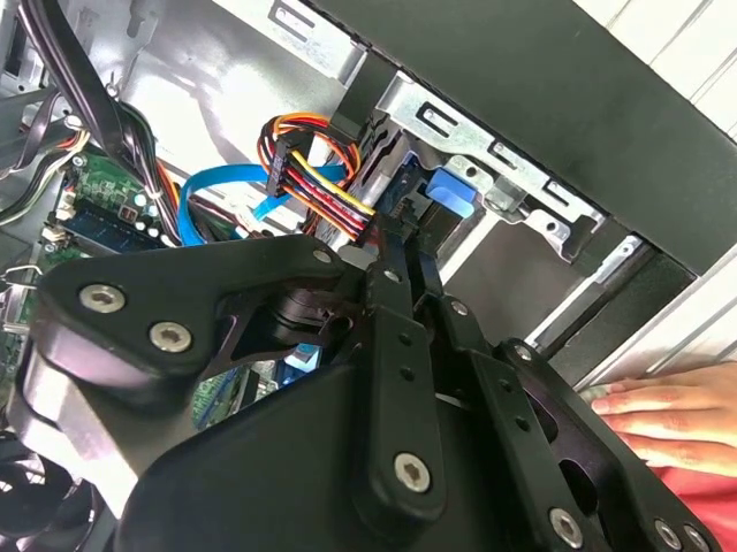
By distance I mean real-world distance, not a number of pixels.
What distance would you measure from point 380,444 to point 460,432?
1.01 inches

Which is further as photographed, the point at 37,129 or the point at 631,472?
the point at 37,129

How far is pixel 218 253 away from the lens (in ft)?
0.305

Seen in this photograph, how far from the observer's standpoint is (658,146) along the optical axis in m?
0.130

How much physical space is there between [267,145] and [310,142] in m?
0.016

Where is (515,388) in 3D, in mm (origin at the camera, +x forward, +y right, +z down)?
(93, 31, 23)

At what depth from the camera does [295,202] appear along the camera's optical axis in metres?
0.318

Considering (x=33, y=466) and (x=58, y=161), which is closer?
(x=58, y=161)

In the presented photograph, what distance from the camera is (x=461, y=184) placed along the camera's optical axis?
0.152 metres

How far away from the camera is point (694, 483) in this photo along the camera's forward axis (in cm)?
47.1

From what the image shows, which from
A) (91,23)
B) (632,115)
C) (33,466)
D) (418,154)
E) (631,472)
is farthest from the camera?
(33,466)

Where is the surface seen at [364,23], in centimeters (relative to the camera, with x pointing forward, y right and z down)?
(11.5, 0.0, -6.3)

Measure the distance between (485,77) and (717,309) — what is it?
0.371m

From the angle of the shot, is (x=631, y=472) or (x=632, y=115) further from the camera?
(x=632, y=115)

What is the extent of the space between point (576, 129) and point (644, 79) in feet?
0.067

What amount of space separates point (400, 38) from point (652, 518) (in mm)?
117

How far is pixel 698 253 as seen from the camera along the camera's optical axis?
0.147 metres

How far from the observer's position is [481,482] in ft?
0.247

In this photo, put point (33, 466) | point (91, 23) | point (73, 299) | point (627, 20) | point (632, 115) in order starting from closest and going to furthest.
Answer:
point (73, 299)
point (632, 115)
point (91, 23)
point (627, 20)
point (33, 466)

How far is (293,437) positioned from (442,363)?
0.165ft

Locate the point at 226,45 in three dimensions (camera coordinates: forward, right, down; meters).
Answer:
(0.272, -0.084, -0.137)

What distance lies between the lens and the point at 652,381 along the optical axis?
1.266 ft

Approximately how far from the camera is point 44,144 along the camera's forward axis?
0.240m
